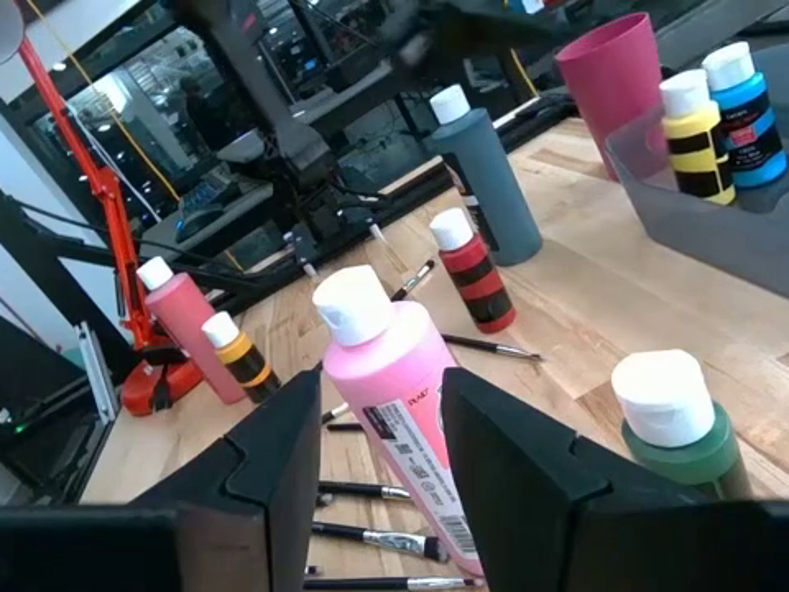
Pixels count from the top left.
If the robot pushed the white cap located at (655, 379) sideways toward the red bottle located at (462, 247), would it push to the left or right, as seen by the camera?

left

In Hebrew reading order, which of the blue bottle located at (758, 158) or the red bottle located at (462, 247) would be read first?

the blue bottle

Suppose a laser rangefinder on the camera measures both. Which reflection returns later, the white cap located at (655, 379) or the red bottle located at (462, 247)?

the red bottle

Splitting the photo down the middle, which half would be safe to throw away if the yellow bottle located at (699, 158) is needed, right or left?

left

